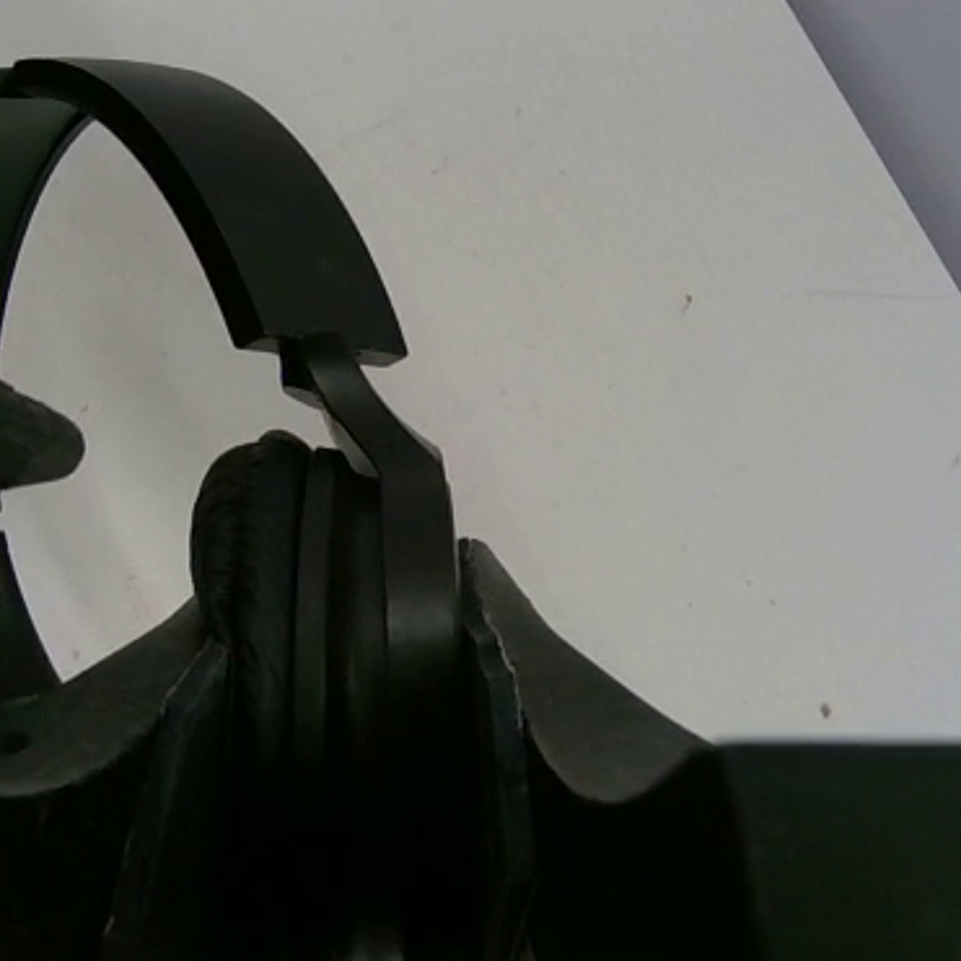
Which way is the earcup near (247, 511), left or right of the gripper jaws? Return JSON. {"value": "left"}
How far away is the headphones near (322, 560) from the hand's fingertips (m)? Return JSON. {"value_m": 0.03}
